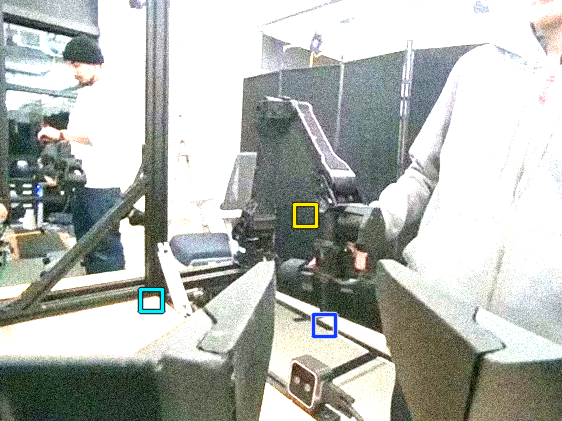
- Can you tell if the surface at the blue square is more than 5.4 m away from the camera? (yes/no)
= No.
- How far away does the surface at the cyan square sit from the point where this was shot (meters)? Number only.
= 0.73
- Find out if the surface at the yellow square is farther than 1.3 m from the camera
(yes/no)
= Yes.
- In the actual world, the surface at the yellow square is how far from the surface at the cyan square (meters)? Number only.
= 1.89
